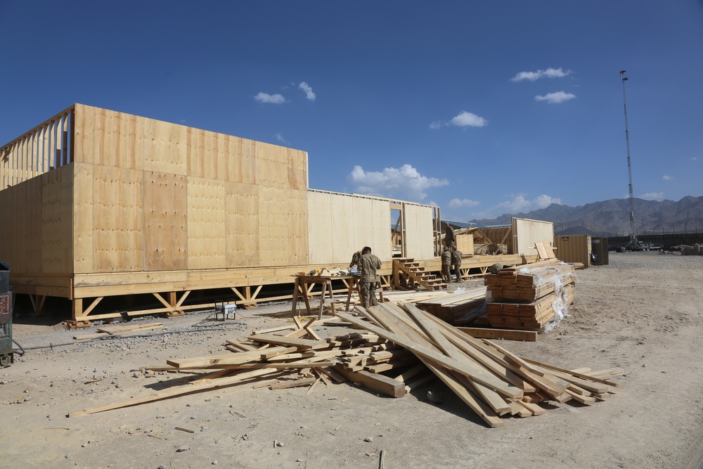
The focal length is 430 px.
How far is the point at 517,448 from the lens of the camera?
411cm

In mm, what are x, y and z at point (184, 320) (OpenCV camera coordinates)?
(-4662, 2414, 12125)

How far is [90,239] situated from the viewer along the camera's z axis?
37.4 ft

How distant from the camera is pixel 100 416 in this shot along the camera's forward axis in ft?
16.0

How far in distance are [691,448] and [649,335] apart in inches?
234

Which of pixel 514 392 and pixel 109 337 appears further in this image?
pixel 109 337

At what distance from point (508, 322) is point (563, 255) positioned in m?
26.2

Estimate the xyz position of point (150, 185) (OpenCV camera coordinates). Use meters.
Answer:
(-5.86, -1.42, 12.69)

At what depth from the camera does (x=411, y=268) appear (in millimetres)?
19594

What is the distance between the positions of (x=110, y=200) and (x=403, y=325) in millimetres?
9173

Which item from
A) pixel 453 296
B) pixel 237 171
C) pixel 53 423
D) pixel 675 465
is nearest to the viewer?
pixel 675 465

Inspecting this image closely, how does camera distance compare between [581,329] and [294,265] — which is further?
[294,265]

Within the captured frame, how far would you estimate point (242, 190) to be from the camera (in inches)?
583

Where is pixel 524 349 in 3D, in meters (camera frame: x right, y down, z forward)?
(3.29, 2.19, 8.25)

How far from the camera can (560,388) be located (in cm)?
522

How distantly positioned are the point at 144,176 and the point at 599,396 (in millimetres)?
12153

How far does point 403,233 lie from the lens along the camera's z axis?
20859mm

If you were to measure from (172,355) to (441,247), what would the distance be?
17.8m

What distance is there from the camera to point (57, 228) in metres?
11.9

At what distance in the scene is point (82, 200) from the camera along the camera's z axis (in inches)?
447

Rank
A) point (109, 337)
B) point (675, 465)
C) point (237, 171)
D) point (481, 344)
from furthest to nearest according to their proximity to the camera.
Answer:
point (237, 171), point (109, 337), point (481, 344), point (675, 465)

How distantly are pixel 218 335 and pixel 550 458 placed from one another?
24.9 feet

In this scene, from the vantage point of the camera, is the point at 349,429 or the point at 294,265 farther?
the point at 294,265
